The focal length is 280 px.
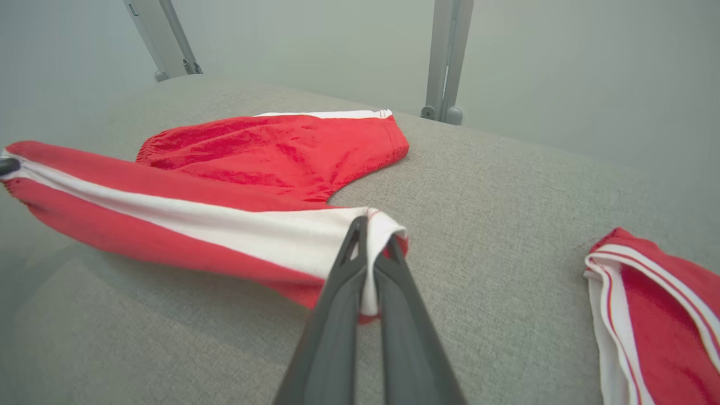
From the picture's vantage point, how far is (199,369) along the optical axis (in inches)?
7.04

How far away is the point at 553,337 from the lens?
0.174m

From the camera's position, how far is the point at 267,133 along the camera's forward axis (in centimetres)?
31.8

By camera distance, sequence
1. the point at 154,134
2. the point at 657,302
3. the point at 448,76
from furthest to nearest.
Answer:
1. the point at 448,76
2. the point at 154,134
3. the point at 657,302

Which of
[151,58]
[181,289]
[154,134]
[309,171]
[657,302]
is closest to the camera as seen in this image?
[657,302]

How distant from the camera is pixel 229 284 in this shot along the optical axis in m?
0.220

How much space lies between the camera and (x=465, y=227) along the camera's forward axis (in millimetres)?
235

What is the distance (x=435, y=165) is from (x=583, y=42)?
1.288 feet

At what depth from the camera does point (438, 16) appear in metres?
0.516

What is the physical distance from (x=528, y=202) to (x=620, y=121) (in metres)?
0.420

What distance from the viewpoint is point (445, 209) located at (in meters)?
0.250

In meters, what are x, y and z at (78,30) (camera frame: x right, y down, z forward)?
(-0.739, -0.457, 0.678)

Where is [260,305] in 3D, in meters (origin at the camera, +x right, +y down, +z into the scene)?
(-0.073, 0.078, 0.206)

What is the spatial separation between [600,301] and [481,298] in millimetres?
75

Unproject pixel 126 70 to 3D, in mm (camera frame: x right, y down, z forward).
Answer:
(-718, -409, 823)

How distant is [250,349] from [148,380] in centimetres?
6.6

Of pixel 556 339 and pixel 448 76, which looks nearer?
pixel 556 339

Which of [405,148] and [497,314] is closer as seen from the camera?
[497,314]

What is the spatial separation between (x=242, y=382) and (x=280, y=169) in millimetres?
183

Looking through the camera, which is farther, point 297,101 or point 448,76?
point 448,76

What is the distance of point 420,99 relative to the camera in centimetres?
65.3

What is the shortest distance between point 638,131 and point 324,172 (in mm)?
588

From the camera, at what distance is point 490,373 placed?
0.163m
